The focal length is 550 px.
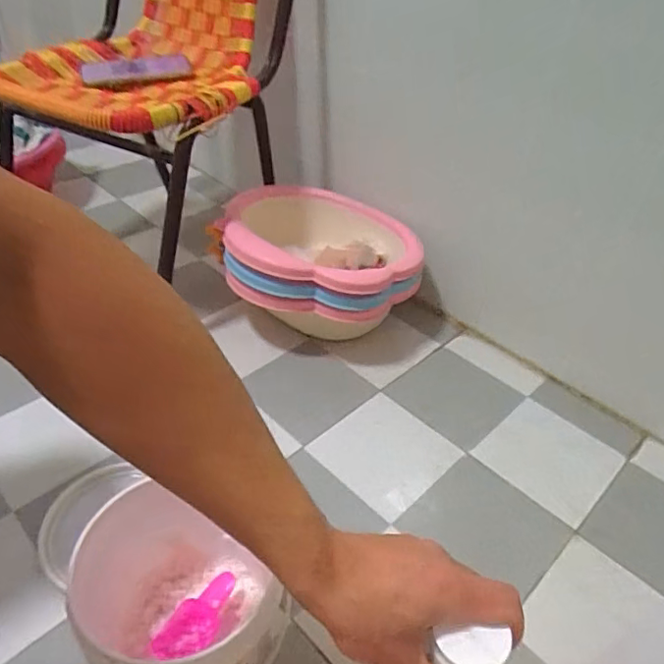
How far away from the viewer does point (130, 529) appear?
503 millimetres

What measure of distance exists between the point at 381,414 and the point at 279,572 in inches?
18.03

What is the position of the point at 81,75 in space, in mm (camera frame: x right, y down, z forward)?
(-372, -381, 818)

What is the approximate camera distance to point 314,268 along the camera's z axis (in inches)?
29.31

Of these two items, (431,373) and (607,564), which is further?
(431,373)

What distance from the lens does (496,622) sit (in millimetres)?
349

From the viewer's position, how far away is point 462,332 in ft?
3.021

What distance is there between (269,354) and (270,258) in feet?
0.558

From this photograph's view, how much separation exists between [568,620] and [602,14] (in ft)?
2.033

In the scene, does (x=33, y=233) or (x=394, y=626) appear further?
(x=394, y=626)

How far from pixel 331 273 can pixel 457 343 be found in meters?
0.278

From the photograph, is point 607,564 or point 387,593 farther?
point 607,564

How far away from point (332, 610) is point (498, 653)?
10.7 cm

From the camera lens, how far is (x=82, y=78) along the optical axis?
31.78 inches

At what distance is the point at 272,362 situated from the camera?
2.776ft

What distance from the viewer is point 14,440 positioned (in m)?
0.704

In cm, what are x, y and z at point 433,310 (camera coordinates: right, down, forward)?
(16.7, -3.5, 90.9)

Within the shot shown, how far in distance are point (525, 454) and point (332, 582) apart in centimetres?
47.9

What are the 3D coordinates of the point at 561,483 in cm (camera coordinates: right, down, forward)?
(28.8, 19.1, 69.3)

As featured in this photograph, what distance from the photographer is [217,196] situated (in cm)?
126.3

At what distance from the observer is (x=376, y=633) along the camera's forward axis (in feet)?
1.077

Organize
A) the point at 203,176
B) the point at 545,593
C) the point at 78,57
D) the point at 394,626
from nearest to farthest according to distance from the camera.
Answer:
the point at 394,626
the point at 545,593
the point at 78,57
the point at 203,176

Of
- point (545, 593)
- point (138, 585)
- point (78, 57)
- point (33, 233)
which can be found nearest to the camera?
point (33, 233)
